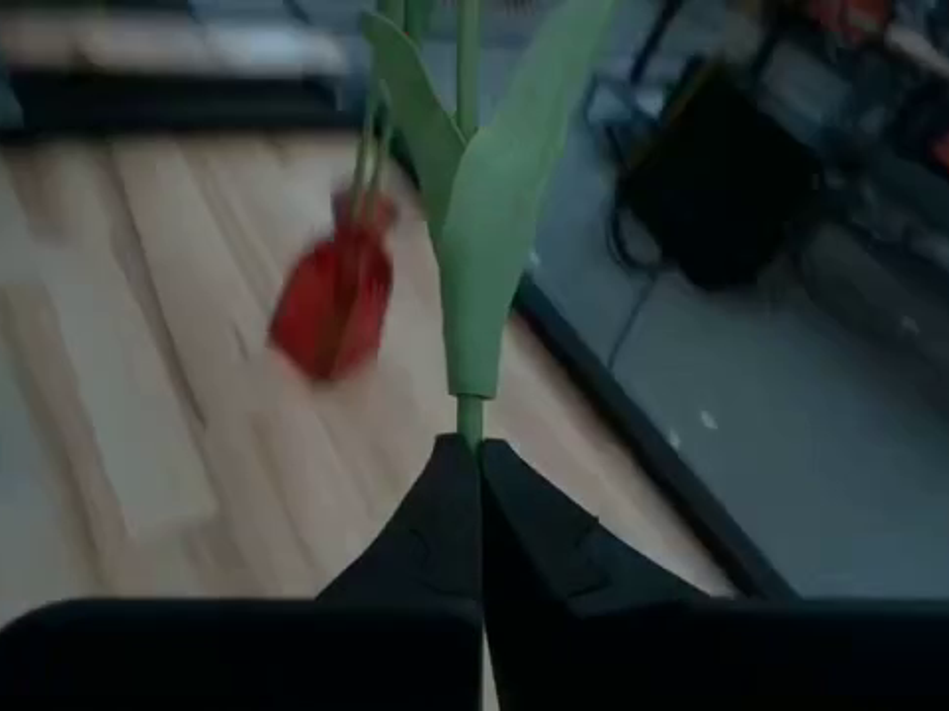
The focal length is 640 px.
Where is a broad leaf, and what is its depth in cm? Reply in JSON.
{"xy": [517, 145], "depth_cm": 15.0}
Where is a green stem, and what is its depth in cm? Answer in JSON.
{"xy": [469, 403], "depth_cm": 12.3}
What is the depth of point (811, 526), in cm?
158.7
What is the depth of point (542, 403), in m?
0.41
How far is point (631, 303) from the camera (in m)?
1.98
